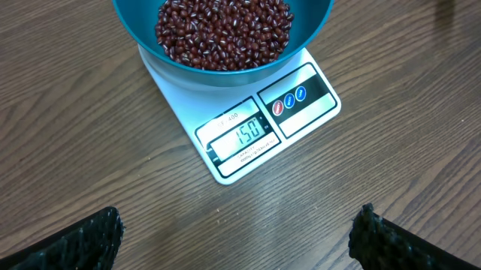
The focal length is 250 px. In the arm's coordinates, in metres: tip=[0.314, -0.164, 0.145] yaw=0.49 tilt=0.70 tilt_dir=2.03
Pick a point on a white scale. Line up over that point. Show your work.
White scale: pixel (244, 121)
Spot straight below the gripper: (235, 206)
Gap right in the picture ≈ 0.008 m
Gap up in the picture ≈ 0.082 m
Picture right, in the arm's axes = (cos(yaw), sin(yaw)) = (cos(0.49), sin(0.49)) = (0.882, 0.471)
Picture up, in the arm's axes = (-sin(yaw), cos(yaw)) = (-0.471, 0.882)
Move = gap right × picture right + gap up × picture up = 0.008 × (0.882, 0.471) + 0.082 × (-0.471, 0.882) = (-0.032, 0.076) m
New position = tip + move = (0.314, -0.164) + (-0.032, 0.076) = (0.282, -0.088) m
Length of the move = √((-0.032)² + 0.076²) = 0.082 m
Already lined up (within 0.02 m)? 0.082 ≥ 0.02, so no
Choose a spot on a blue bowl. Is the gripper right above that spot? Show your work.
Blue bowl: pixel (137, 12)
Spot straight below the gripper: (235, 206)
Gap right in the picture ≈ -0.084 m
Gap up in the picture ≈ 0.156 m
Picture right, in the arm's axes = (cos(yaw), sin(yaw)) = (cos(0.49), sin(0.49)) = (0.882, 0.471)
Picture up, in the arm's axes = (-sin(yaw), cos(yaw)) = (-0.471, 0.882)
Move = gap right × picture right + gap up × picture up = -0.084 × (0.882, 0.471) + 0.156 × (-0.471, 0.882) = (-0.148, 0.098) m
New position = tip + move = (0.314, -0.164) + (-0.148, 0.098) = (0.166, -0.066) m
Length of the move = √((-0.148)² + 0.098²) = 0.178 m
Lined up (within 0.02 m)? 0.178 ≥ 0.02, so no
